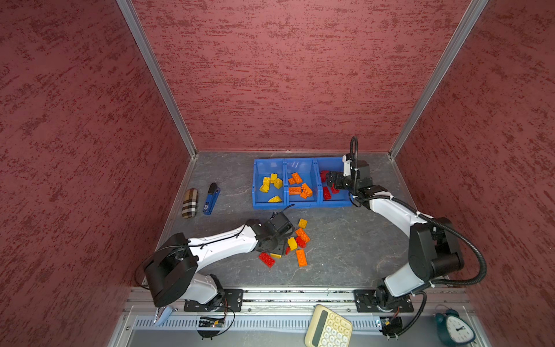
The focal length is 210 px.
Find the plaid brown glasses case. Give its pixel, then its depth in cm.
(190, 197), 100.2 cm
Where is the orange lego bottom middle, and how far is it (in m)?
(301, 255), 0.857 m
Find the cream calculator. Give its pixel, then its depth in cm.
(327, 327), 69.2 cm
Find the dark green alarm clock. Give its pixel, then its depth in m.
(453, 329), 0.671 m
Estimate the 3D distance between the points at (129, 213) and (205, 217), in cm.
29.6
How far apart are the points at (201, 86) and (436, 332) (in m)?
1.317
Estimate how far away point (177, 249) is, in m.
0.485
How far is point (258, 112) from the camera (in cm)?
105.9
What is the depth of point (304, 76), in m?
0.908
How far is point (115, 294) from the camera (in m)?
0.709
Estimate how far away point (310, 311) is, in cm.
74.5
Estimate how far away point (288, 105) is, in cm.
102.1
